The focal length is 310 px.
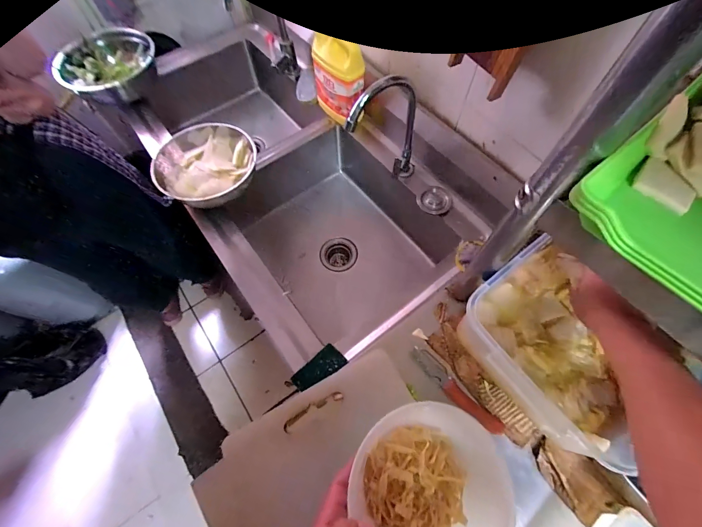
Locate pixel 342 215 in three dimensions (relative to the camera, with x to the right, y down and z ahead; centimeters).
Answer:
(-2.7, -15.1, 99.6)

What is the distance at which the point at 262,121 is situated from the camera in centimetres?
132.2

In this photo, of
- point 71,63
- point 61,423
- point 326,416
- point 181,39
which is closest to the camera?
point 326,416

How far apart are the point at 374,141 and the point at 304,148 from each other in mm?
209

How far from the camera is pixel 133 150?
4.317 ft

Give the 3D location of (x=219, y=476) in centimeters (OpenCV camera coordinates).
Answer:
(-18.2, 29.5, 43.5)

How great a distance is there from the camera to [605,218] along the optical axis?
0.766 feet

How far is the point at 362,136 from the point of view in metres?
0.900

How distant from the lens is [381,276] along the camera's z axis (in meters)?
0.937

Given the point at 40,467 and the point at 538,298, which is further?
the point at 40,467

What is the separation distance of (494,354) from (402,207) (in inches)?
24.97

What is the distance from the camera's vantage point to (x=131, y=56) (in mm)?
937

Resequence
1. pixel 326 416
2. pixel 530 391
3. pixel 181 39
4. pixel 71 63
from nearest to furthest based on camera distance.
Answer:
1. pixel 530 391
2. pixel 326 416
3. pixel 71 63
4. pixel 181 39

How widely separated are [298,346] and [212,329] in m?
0.979

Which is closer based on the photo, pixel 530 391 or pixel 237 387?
pixel 530 391

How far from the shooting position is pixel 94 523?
1.269 meters

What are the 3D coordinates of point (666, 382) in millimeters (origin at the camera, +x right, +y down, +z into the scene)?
(286, 107, 285)

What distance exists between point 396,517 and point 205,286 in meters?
1.456

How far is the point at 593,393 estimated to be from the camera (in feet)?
1.473

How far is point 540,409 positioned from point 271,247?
2.496 feet

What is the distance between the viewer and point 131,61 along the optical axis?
3.142 ft

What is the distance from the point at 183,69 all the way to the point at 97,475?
5.496 ft

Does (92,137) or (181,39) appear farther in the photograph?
(181,39)
